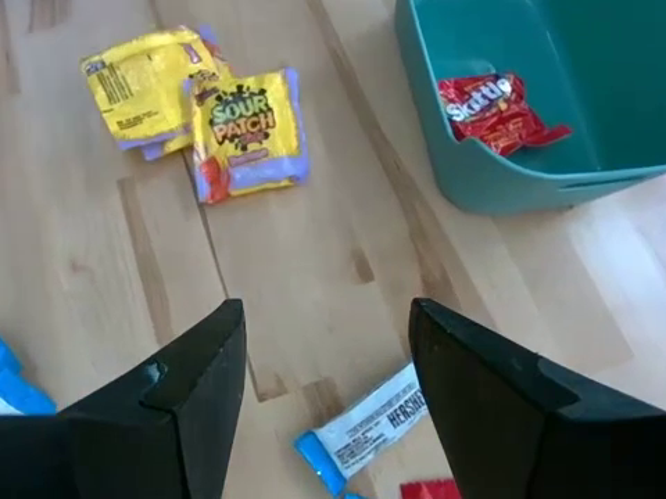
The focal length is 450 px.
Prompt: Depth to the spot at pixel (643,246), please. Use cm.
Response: ~30.8 cm

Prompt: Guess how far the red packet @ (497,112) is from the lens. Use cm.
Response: ~30.1 cm

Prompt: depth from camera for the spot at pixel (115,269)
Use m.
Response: ~0.255 m

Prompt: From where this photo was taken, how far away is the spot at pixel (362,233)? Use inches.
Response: ~11.2 in

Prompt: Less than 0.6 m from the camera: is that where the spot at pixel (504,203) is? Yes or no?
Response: yes

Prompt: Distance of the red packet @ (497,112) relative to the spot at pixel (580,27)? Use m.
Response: ~0.098 m

